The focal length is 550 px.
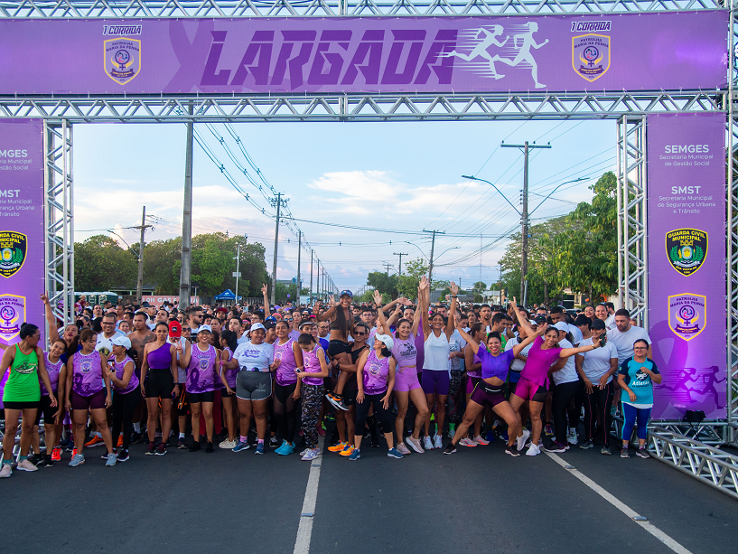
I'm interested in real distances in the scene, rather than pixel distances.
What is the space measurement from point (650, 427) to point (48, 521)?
7377 mm

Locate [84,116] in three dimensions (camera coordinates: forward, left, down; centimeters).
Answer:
(806, 426, -241)

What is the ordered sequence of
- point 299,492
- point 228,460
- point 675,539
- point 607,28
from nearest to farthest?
point 675,539 < point 299,492 < point 228,460 < point 607,28

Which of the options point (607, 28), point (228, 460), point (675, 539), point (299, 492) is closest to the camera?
point (675, 539)

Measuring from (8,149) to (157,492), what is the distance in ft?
18.5

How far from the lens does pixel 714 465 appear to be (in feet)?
20.5

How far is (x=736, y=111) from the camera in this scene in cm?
818

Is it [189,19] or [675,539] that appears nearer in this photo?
[675,539]

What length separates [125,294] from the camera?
58316 mm

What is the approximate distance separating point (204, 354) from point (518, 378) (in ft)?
14.5

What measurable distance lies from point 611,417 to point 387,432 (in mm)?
3347

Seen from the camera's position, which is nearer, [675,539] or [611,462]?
[675,539]

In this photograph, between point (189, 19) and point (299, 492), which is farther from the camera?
point (189, 19)

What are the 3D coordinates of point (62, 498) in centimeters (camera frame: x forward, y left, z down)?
(546, 312, 225)

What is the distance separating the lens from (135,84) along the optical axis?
8.08m

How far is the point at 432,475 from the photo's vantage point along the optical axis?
253 inches

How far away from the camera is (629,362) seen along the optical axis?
293 inches

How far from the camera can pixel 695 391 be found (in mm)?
8157

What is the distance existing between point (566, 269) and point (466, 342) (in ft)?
39.8

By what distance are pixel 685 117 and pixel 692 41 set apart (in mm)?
1077

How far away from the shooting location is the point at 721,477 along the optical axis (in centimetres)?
606

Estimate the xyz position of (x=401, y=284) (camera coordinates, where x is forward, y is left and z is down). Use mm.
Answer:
(67135, -3898, 883)

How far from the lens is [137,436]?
790cm
